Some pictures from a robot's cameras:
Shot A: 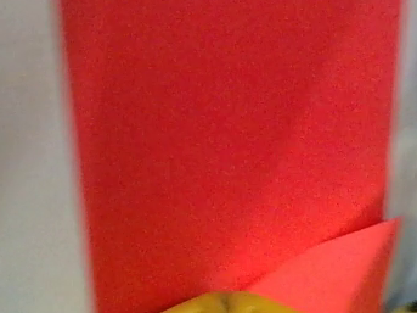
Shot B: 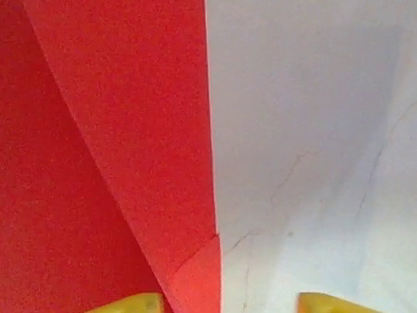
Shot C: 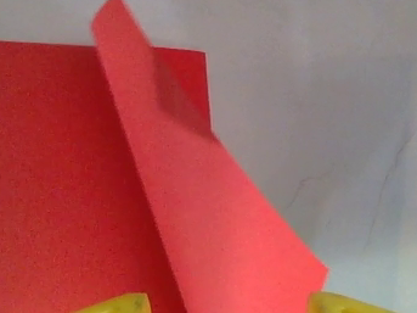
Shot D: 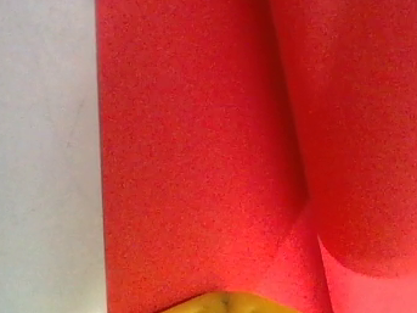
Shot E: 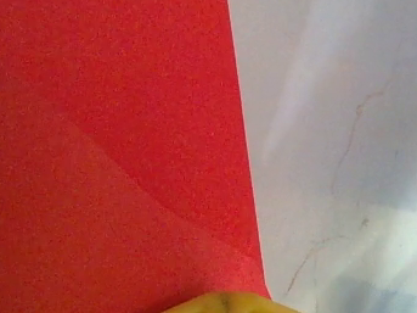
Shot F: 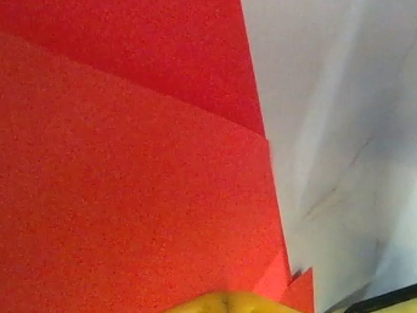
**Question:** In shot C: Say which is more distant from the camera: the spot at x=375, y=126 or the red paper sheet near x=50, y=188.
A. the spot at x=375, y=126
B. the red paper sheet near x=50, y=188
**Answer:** A. the spot at x=375, y=126

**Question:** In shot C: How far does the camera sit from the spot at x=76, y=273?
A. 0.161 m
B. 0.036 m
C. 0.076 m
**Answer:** A. 0.161 m

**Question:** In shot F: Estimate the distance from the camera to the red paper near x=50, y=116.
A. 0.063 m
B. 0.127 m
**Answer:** A. 0.063 m

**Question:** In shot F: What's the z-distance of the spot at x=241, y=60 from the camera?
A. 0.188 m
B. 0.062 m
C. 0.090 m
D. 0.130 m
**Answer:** C. 0.090 m

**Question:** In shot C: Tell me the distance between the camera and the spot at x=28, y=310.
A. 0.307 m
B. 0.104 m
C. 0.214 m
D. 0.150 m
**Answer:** D. 0.150 m

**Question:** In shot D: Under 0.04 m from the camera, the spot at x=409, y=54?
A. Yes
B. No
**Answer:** B. No

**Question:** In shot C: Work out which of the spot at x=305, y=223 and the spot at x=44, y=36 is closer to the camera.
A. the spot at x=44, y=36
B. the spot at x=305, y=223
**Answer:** A. the spot at x=44, y=36

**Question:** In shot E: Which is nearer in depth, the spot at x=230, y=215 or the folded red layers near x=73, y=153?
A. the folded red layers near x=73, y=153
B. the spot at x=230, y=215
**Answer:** A. the folded red layers near x=73, y=153

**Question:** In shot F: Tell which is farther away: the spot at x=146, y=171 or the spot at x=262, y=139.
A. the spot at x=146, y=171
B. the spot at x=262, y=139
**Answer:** B. the spot at x=262, y=139

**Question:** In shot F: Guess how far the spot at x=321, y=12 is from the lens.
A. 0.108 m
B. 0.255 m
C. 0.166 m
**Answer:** A. 0.108 m

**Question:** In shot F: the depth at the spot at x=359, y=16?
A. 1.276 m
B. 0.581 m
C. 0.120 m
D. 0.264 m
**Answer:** C. 0.120 m

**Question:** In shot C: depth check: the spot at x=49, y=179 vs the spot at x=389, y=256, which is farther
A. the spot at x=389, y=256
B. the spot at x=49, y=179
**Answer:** A. the spot at x=389, y=256

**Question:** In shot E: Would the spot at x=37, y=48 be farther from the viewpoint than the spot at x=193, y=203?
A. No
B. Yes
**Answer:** A. No

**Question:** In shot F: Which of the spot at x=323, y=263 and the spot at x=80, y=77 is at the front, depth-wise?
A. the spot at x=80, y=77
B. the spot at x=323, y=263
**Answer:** A. the spot at x=80, y=77

